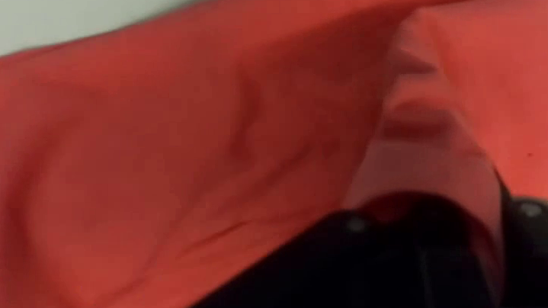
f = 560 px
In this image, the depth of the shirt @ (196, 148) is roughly 243 millimetres.
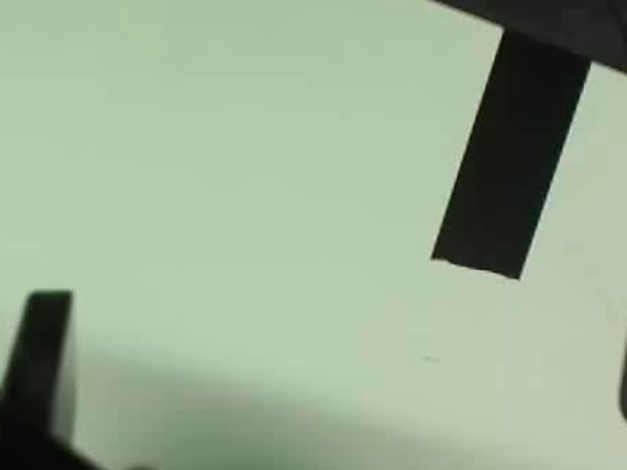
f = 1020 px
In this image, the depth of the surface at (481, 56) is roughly 483 millimetres.
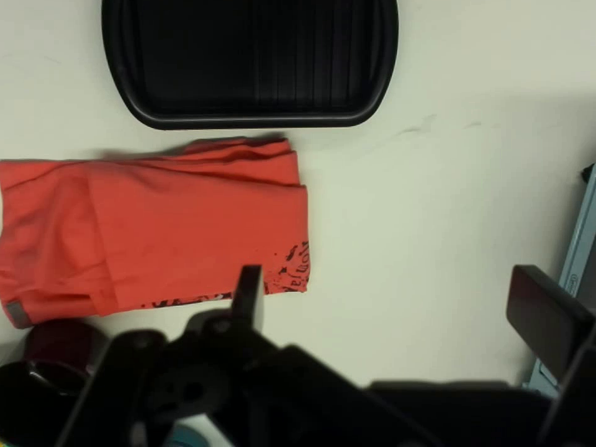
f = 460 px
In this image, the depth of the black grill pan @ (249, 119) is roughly 428 millimetres.
